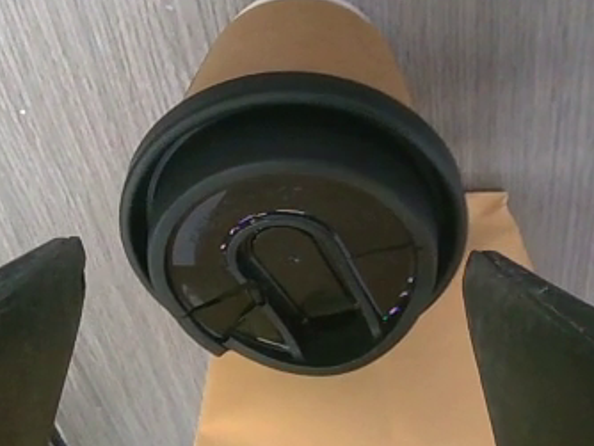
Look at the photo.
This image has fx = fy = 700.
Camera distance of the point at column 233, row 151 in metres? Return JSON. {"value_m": 0.154}
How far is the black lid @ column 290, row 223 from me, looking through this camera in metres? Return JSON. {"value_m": 0.162}
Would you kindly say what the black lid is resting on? The black lid is on top of a brown cup.
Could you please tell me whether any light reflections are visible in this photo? Yes, there are bright reflections on a glossy black surface near the middle.
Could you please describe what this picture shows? A close view from above shows a brown cup with a black lid between two dark gripper fingers, with a tan paper-like item on a grey, wood-grained surface.
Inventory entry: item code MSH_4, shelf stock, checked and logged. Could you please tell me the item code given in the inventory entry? The item code is MSH_4.
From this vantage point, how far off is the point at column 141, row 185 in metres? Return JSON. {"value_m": 0.170}
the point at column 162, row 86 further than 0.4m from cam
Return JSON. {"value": false}
